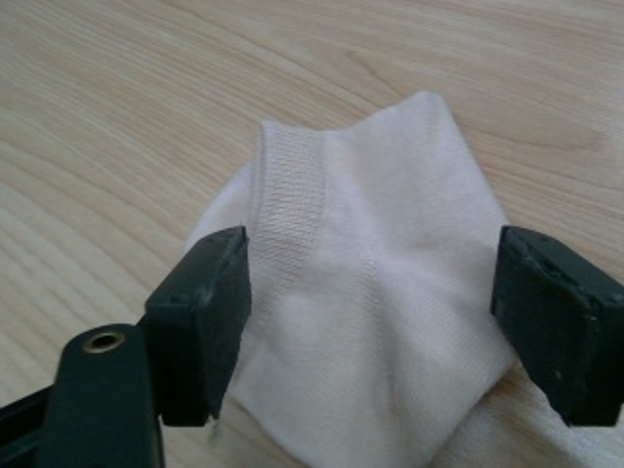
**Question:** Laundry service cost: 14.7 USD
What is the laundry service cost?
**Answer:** 14.7 USD

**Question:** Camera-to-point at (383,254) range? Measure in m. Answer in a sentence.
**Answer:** I'd say 0.094 m.

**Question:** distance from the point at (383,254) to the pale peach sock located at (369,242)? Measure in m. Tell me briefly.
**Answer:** roughly 0.004 m

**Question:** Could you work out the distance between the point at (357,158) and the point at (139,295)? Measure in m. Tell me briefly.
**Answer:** Just about 0.079 m.

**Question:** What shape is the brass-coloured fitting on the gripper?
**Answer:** A round ring

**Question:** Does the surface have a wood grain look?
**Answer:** Yes, the surface shows a wood grain.

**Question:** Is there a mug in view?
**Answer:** No, there is no mug in view.

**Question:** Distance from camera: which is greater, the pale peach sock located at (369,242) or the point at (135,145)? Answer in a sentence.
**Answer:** The point at (135,145) is deeper.

